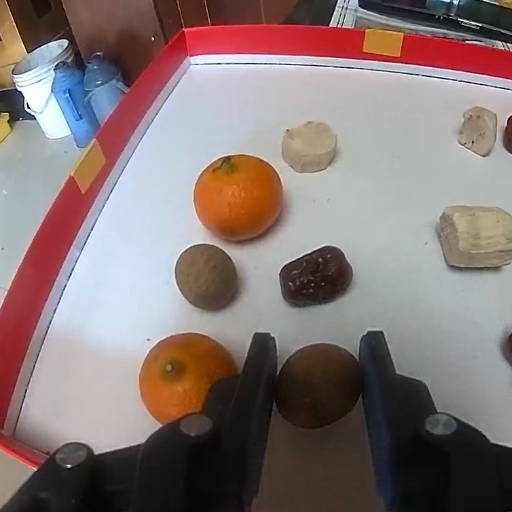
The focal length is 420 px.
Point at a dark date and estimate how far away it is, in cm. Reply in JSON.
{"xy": [316, 276], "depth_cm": 14.5}
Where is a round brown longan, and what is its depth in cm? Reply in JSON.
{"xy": [319, 386], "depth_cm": 10.8}
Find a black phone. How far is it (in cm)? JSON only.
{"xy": [448, 12], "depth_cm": 32.7}
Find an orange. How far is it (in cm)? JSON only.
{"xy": [180, 375], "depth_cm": 10.9}
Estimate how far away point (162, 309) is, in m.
0.151
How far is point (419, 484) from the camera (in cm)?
6.9
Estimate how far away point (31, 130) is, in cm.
166.5
